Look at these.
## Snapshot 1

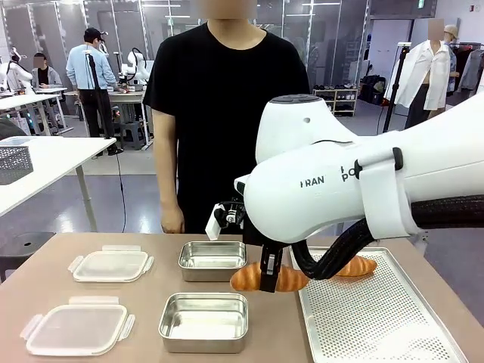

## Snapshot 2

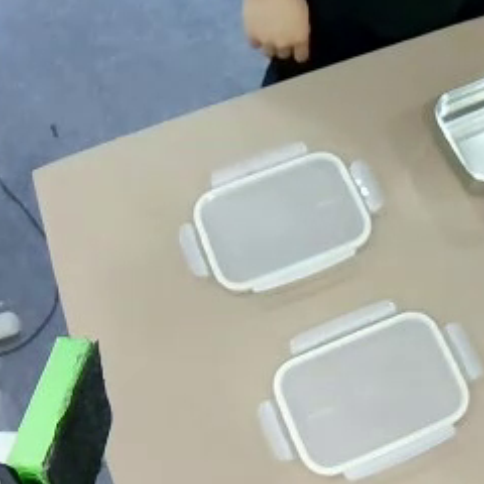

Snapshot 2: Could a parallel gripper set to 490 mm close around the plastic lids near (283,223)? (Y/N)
Y
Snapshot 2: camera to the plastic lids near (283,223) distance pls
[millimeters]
It's about 831 mm away.
